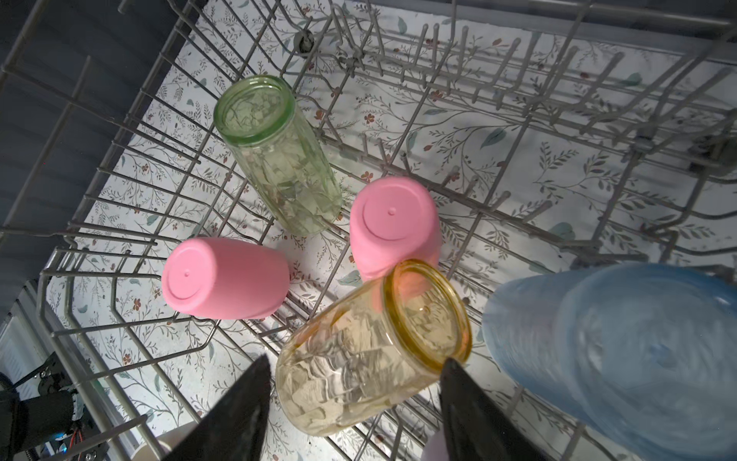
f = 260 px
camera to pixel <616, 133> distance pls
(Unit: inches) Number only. 10.4
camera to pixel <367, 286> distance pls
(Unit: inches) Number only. 6.1
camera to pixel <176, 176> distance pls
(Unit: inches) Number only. 18.3
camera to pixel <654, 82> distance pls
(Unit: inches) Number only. 10.1
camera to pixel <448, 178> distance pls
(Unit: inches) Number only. 12.0
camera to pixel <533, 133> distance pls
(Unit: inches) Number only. 11.4
